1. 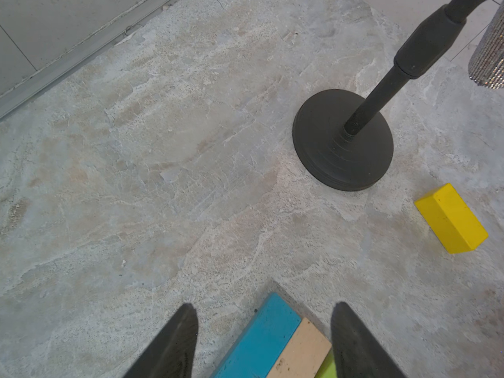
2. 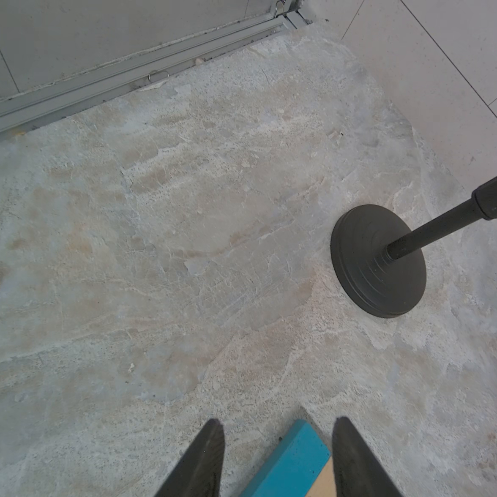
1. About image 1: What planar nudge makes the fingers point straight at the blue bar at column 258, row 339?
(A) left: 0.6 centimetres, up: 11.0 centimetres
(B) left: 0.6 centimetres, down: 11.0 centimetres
B
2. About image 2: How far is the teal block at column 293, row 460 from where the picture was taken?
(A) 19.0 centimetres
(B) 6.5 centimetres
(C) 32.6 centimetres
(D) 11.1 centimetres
A
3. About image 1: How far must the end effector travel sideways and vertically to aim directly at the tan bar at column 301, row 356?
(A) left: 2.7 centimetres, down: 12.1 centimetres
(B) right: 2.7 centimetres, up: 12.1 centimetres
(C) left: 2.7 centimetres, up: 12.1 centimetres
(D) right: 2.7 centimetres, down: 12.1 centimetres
D
